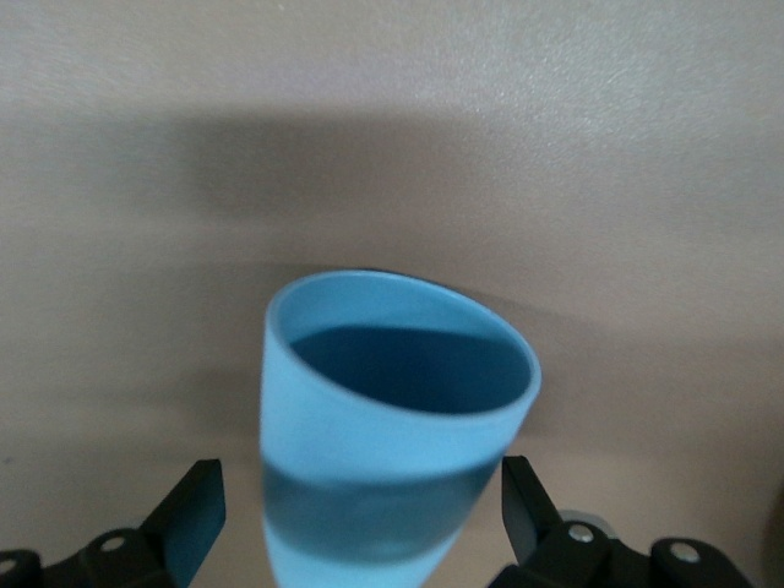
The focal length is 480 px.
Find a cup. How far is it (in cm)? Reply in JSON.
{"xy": [401, 386], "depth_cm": 16.7}
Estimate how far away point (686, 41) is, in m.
0.127
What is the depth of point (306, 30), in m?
0.131
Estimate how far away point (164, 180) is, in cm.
14.7
